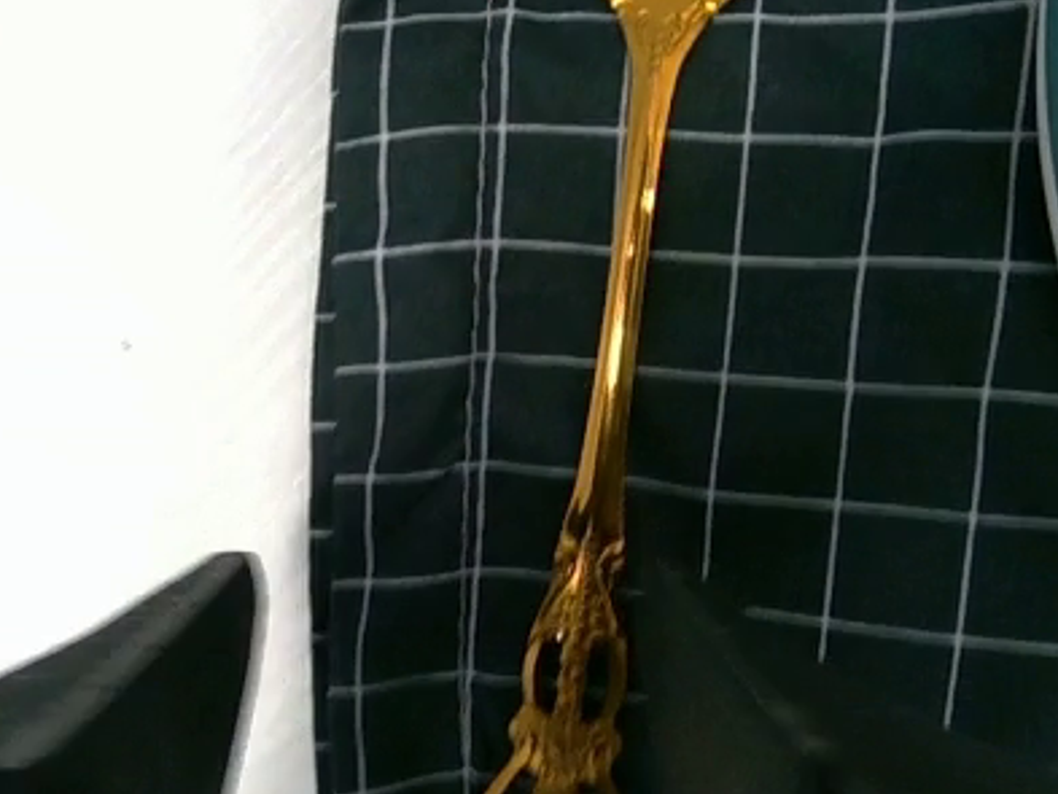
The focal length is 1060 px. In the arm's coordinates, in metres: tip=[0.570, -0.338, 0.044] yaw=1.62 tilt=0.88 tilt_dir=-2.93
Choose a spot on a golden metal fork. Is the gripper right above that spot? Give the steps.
Golden metal fork: pixel (623, 335)
Spot straight below the gripper: (451, 579)
Offset right in the picture ≈ 0.025 m
Offset up in the picture ≈ 0.034 m
Picture right, in the arm's axes = (cos(yaw), sin(yaw)) = (cos(1.62), sin(1.62)) = (-0.049, 0.999)
Picture up, in the arm's axes = (-sin(yaw), cos(yaw)) = (-0.999, -0.049)
Move = offset right · picture right + offset up · picture up = 0.025 · (-0.049, 0.999) + 0.034 · (-0.999, -0.049) = (-0.035, 0.023) m
Goal = tip + move = (0.570, -0.338) + (-0.035, 0.023) = (0.535, -0.315) m
Distance to move = √((-0.035)² + 0.023²) = 0.042 m
Lined up (within 0.02 m)? 0.042 ≥ 0.02, so no
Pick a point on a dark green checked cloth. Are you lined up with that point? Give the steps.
Dark green checked cloth: pixel (846, 335)
Spot straight below the gripper: (451, 579)
Offset right in the picture ≈ 0.054 m
Offset up in the picture ≈ 0.033 m
Picture right, in the arm's axes = (cos(yaw), sin(yaw)) = (cos(1.62), sin(1.62)) = (-0.049, 0.999)
Picture up, in the arm's axes = (-sin(yaw), cos(yaw)) = (-0.999, -0.049)
Move = offset right · picture right + offset up · picture up = 0.054 · (-0.049, 0.999) + 0.033 · (-0.999, -0.049) = (-0.036, 0.052) m
Goal = tip + move = (0.570, -0.338) + (-0.036, 0.052) = (0.534, -0.286) m
Distance to move = √((-0.036)² + 0.052²) = 0.063 m
Lined up (within 0.02 m)? 0.063 ≥ 0.02, so no
